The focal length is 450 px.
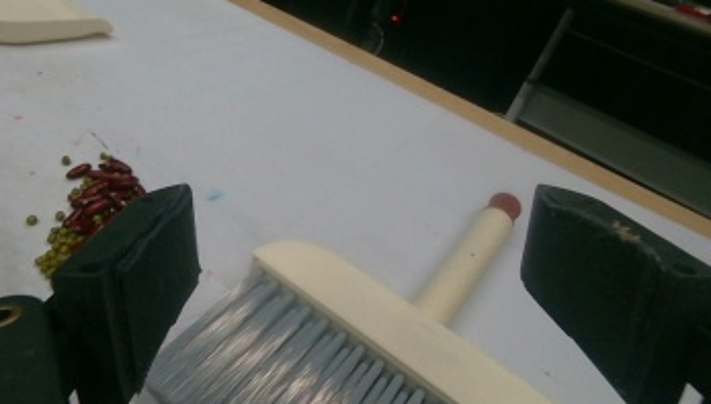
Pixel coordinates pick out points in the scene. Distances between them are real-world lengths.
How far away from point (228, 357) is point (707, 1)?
180.8cm

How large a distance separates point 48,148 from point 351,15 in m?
1.65

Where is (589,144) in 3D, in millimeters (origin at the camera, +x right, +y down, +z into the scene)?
(793, -196, 1568)

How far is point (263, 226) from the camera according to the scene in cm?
25.3

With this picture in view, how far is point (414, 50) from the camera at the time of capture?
1943 mm

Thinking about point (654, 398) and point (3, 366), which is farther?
point (654, 398)

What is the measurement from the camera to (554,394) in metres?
0.22

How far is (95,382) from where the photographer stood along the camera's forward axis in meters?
0.06

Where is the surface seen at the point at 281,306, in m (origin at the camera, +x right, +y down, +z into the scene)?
(-0.034, 0.048, 0.203)

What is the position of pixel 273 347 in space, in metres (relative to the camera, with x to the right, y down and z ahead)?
(-0.035, 0.062, 0.187)

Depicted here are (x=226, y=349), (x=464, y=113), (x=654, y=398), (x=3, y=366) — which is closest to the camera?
(x=3, y=366)

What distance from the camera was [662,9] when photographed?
104.9 cm

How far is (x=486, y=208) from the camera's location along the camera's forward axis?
12.19 inches

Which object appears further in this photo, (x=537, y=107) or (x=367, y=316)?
(x=537, y=107)

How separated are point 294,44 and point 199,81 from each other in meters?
0.15

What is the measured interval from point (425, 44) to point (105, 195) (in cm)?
184.4

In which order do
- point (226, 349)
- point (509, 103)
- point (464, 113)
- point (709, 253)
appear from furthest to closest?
point (509, 103) > point (464, 113) > point (709, 253) > point (226, 349)

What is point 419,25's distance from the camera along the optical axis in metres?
1.90

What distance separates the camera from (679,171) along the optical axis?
1.46 m

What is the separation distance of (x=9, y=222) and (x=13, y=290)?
0.04 metres

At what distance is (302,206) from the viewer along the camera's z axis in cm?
27.6

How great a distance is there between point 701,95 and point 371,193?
4.836 ft

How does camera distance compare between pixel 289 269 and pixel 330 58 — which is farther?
pixel 330 58
